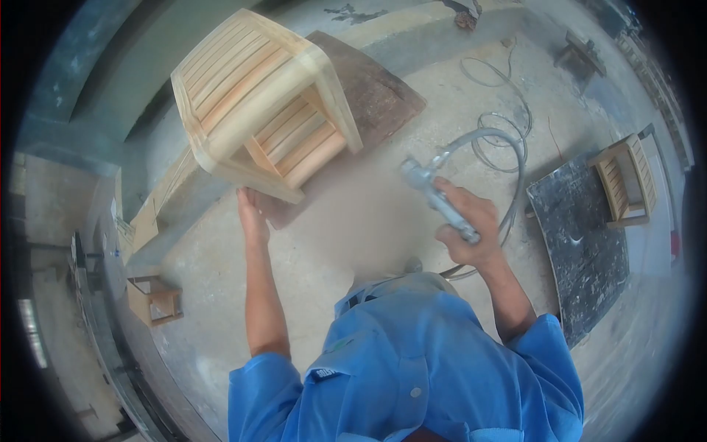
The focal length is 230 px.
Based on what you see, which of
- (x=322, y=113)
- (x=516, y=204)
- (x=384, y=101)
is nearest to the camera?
(x=516, y=204)

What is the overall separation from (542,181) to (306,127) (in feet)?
4.220

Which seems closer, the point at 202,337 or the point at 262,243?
the point at 262,243

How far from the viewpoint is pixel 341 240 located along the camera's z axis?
140.7 cm

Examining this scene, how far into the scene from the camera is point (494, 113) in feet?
4.302

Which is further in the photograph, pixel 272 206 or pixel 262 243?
pixel 272 206

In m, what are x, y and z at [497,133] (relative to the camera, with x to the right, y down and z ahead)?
(0.182, -0.115, 0.233)

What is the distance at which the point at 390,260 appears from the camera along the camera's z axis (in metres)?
1.426

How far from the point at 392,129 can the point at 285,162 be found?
382mm

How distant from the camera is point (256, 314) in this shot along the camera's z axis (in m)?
0.350

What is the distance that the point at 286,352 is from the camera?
13.43 inches

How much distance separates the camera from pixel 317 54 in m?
0.311

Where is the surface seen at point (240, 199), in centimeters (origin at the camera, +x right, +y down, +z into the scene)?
(-24.3, -4.8, 43.1)

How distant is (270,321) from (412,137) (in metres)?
1.356

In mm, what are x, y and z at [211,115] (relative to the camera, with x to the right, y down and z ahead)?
(-271, -200, 326)

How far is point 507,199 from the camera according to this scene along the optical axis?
4.029 ft

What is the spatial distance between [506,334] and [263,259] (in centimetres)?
47.3

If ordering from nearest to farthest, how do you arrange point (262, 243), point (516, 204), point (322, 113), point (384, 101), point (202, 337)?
point (516, 204), point (262, 243), point (322, 113), point (384, 101), point (202, 337)

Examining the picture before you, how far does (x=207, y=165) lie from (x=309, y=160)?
1.105 feet

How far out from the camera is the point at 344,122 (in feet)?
1.758

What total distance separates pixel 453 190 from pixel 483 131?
0.093m

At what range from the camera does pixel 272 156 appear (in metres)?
0.649

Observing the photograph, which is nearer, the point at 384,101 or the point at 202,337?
the point at 384,101
